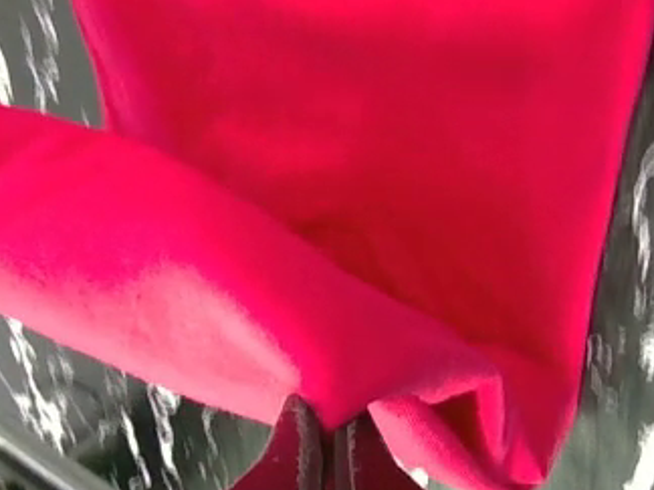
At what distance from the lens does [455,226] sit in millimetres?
256

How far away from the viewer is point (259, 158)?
295 mm

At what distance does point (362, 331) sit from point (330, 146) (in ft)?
0.425

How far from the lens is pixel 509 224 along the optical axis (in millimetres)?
244

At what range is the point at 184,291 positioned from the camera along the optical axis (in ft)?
0.569

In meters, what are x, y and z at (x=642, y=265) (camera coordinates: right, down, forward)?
(0.094, 0.006, 0.233)

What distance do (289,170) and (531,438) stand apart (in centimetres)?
12.5

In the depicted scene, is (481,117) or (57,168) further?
(481,117)

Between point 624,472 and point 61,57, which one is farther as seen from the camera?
point 61,57

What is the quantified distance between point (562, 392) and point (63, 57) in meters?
0.259

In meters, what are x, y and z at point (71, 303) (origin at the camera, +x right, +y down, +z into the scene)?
(-0.062, 0.014, 0.192)

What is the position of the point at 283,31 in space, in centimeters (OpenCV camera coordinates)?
(-1.4, -7.0, 26.8)

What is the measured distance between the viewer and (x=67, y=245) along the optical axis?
0.192m

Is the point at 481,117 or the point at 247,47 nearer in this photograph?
the point at 481,117

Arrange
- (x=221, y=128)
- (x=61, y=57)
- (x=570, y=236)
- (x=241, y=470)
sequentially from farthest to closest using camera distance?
(x=241, y=470) > (x=61, y=57) > (x=221, y=128) > (x=570, y=236)

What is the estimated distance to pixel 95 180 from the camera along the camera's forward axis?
20.5 cm

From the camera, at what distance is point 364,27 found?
0.249 metres

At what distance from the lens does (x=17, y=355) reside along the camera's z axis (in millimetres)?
542

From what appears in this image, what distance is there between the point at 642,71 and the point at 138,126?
19.9 cm

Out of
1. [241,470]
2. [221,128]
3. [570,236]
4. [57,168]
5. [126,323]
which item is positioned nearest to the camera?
[126,323]

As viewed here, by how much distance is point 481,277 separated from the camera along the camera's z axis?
0.842ft

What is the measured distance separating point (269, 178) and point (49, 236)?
112 millimetres

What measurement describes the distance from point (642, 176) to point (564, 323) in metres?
0.053
